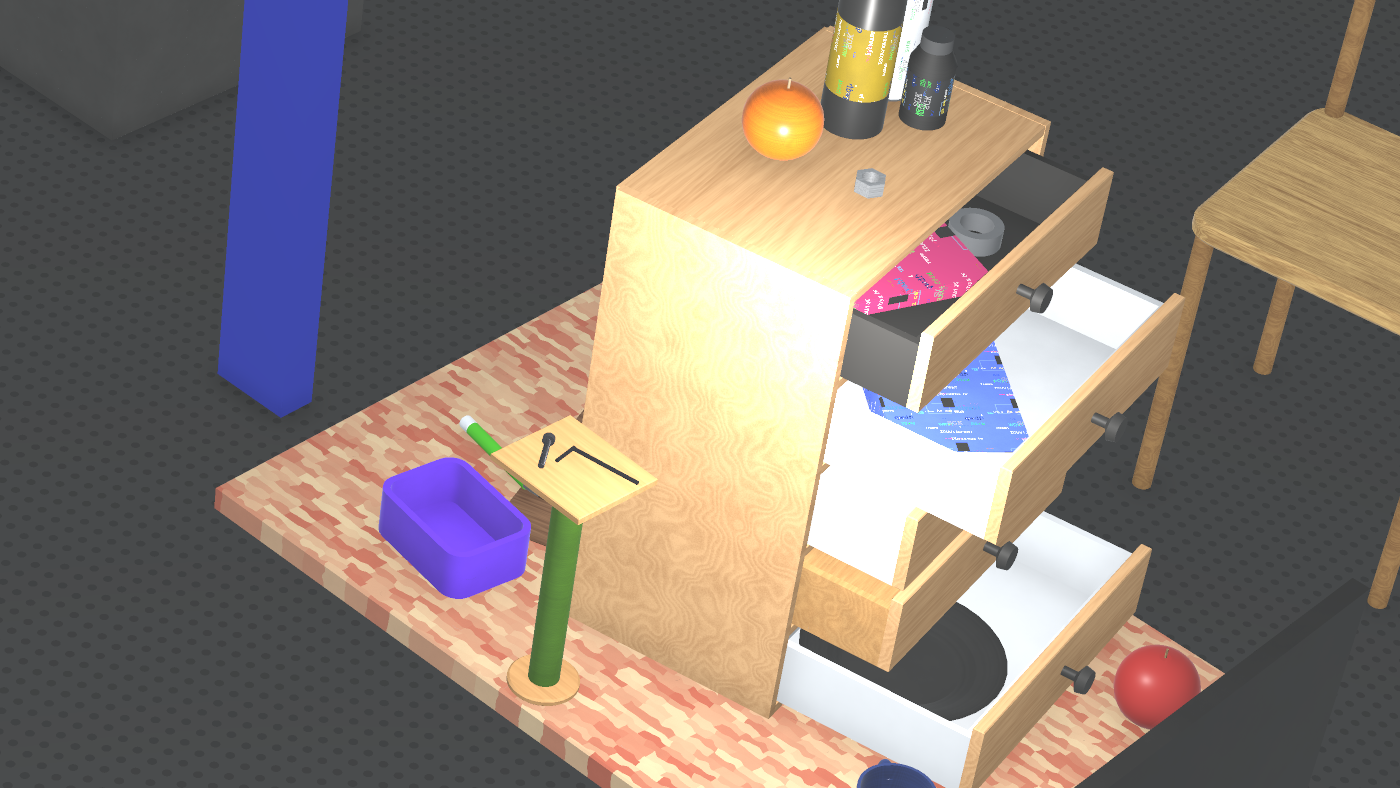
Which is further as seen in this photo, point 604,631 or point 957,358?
point 604,631

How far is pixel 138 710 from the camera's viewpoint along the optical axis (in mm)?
4722

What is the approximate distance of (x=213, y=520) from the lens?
5.04 meters

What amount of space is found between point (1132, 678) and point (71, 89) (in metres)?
2.71

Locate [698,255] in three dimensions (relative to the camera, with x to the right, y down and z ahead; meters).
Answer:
(-0.001, -0.120, 3.271)

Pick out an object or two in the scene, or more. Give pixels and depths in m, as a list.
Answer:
- bin (454, 527): 3.645 m
- bolt (547, 443): 3.340 m

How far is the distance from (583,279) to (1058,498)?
799 millimetres

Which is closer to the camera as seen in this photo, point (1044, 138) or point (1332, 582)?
point (1044, 138)

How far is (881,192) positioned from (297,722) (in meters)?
1.67

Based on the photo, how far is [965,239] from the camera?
3.44m

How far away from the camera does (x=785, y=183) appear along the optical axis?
10.924 ft

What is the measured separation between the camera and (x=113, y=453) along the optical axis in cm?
512.4

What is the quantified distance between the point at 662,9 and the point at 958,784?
301.3 cm

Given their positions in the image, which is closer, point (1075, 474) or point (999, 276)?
point (999, 276)

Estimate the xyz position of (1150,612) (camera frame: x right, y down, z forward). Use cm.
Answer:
(61.7, 29.9, 515.1)

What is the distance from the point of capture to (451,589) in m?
3.56

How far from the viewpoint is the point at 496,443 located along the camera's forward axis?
12.271 feet

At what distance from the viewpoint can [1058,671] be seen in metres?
3.51
